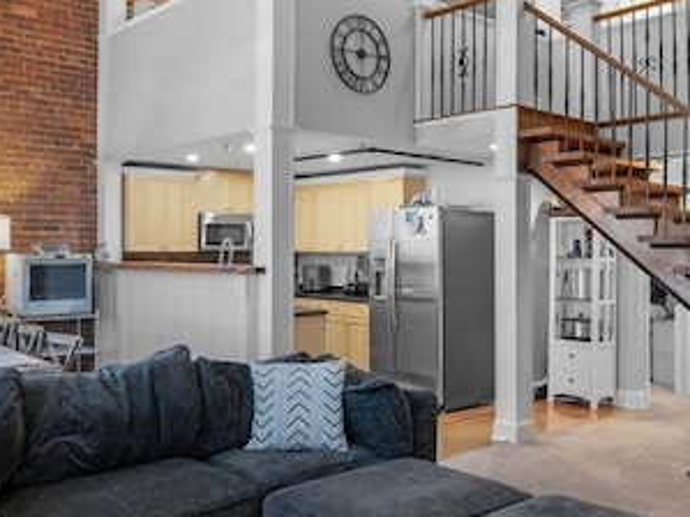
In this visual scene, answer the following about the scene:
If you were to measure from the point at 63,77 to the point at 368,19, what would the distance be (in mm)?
2774

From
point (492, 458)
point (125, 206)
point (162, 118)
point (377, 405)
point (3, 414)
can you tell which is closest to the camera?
point (3, 414)

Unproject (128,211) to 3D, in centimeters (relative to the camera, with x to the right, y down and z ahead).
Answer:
(-203, -44, 759)

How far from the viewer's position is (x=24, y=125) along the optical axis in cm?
665

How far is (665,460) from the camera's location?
16.2ft

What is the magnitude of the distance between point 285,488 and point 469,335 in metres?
4.17

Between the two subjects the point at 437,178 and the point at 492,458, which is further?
the point at 437,178

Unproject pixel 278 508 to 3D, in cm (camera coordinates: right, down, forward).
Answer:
(-24, 92, 289)

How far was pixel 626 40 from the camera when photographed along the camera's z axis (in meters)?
7.12

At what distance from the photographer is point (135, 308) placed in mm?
6294

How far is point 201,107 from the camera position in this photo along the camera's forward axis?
586 centimetres

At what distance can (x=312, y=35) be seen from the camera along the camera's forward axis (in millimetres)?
5366

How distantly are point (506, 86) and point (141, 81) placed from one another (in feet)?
9.79

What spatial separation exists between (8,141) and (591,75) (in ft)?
16.0

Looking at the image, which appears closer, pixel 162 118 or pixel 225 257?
pixel 162 118

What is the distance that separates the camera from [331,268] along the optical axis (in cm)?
894

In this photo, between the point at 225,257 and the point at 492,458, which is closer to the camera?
the point at 492,458

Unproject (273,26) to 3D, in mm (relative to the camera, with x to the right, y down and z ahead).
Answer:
(-446, -1476, 5107)

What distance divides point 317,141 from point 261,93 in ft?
2.90

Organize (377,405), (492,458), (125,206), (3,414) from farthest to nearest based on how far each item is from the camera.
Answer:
(125,206)
(492,458)
(377,405)
(3,414)

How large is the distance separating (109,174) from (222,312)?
2357mm

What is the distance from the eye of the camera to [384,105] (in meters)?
5.87

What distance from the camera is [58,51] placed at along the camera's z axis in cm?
684
